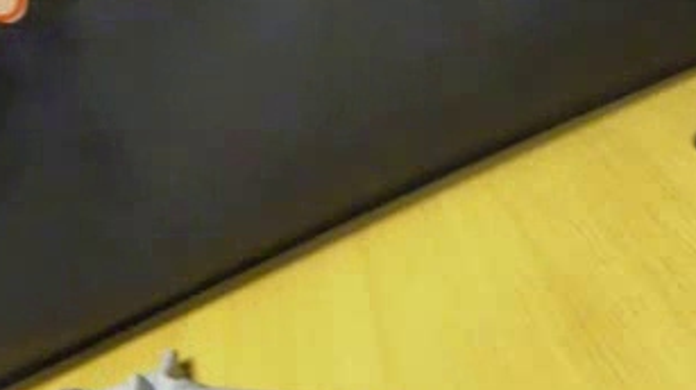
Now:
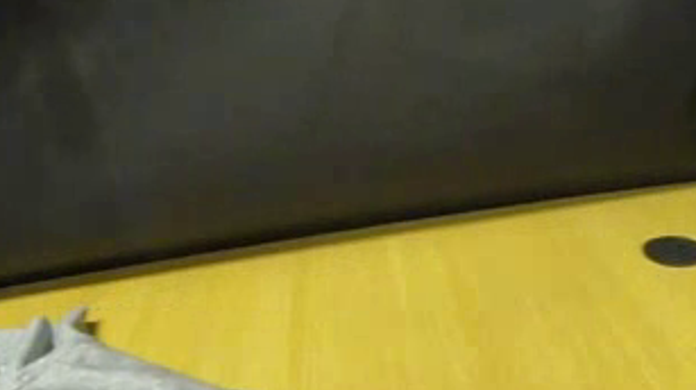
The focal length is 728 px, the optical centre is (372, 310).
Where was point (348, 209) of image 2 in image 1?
[395, 180]
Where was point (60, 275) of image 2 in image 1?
[143, 318]
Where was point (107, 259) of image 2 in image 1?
[183, 291]
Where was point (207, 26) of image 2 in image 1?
[190, 47]
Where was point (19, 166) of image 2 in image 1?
[66, 229]
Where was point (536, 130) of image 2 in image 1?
[551, 54]
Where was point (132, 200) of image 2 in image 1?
[186, 229]
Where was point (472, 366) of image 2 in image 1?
[563, 317]
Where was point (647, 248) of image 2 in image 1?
out of view
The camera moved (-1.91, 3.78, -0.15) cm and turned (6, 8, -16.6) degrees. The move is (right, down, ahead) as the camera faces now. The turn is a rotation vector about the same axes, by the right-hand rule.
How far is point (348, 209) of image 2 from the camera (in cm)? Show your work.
Match in image 1: (395, 180)
Lens distortion: too large to triangulate
Depth by eye ≈ 65.8 cm
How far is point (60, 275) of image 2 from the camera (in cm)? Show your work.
Match in image 1: (143, 318)
Lens distortion: too large to triangulate
Depth by eye ≈ 68.4 cm
